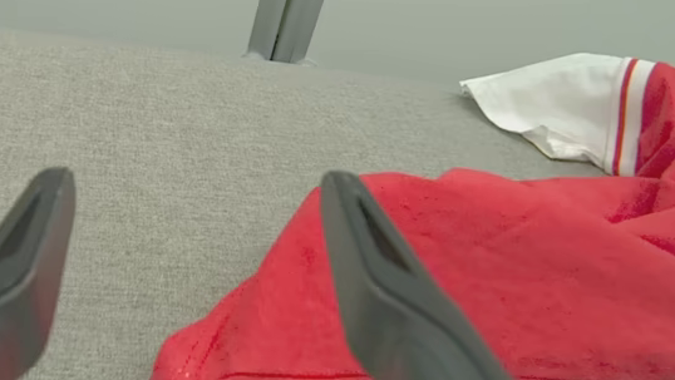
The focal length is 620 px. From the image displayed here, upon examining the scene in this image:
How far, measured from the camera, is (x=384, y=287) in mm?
87

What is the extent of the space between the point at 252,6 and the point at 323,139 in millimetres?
409

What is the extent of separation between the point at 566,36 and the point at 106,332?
774 mm

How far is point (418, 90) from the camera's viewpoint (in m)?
0.470

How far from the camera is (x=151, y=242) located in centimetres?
23.9

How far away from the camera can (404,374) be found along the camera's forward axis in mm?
82

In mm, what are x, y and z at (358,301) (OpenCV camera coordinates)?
(3, 16, 91)

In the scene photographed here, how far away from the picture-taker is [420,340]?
0.081 metres

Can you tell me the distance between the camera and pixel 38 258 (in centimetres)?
7.8

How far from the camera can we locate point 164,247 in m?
0.240

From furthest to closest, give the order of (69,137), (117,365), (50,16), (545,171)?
(50,16), (545,171), (69,137), (117,365)

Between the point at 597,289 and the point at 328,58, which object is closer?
the point at 597,289

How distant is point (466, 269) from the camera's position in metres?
0.240

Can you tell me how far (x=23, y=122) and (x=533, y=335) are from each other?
0.773ft

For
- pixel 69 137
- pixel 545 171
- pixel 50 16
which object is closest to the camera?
pixel 69 137

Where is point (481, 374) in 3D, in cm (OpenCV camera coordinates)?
(1.6, 2.1, 7.8)

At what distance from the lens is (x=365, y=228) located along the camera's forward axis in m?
0.097

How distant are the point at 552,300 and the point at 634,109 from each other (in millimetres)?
208

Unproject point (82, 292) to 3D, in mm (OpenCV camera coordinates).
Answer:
(-90, 38, 208)

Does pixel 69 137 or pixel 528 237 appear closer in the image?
pixel 528 237

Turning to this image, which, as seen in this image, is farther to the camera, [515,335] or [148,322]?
[515,335]

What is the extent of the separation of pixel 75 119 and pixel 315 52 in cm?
50.3

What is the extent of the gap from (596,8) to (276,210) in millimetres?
683
